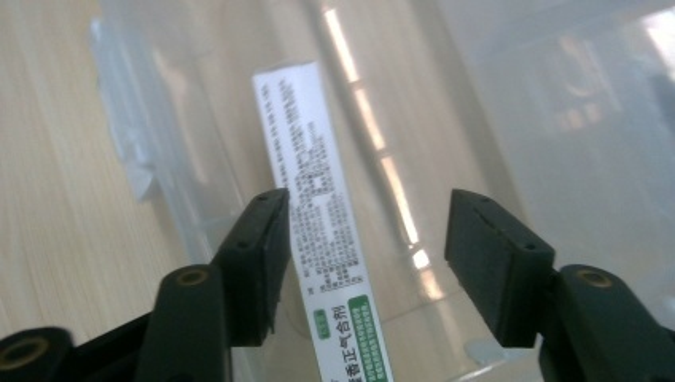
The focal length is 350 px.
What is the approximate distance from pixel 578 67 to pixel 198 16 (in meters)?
0.265

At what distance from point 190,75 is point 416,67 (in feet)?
0.503

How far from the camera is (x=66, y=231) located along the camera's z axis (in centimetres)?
22.4

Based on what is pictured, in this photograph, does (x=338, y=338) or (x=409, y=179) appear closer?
(x=338, y=338)

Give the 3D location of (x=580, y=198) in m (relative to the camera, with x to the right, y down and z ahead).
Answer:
(0.167, 0.005, 0.235)

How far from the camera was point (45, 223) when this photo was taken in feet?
0.735

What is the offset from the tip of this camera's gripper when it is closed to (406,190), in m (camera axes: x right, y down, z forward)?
(0.038, -0.007, 0.119)

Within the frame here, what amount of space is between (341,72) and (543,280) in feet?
0.642

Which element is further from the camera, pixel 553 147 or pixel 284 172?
pixel 553 147

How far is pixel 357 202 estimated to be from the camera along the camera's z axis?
230 millimetres

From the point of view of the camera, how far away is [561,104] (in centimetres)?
23.8

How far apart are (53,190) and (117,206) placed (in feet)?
0.142

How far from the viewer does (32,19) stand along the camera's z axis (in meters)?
0.233

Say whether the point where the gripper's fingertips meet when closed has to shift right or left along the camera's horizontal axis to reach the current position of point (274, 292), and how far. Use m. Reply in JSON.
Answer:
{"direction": "left", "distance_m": 0.023}

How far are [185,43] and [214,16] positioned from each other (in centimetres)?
2.7

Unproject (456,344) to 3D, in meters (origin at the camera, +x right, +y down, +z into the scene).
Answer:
(0.079, 0.102, 0.227)

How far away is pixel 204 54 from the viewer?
23.3cm

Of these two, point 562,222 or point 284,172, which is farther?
point 562,222

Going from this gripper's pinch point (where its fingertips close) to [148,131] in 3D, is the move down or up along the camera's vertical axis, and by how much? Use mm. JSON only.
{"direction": "up", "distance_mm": 29}

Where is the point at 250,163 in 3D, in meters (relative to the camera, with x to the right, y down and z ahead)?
(-0.057, -0.018, 0.230)

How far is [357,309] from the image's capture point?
0.133 metres

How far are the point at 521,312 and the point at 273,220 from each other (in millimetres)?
59

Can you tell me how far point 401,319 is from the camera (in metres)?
0.227

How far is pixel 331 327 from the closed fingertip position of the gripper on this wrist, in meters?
0.051

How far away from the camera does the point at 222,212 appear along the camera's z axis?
22.8 cm
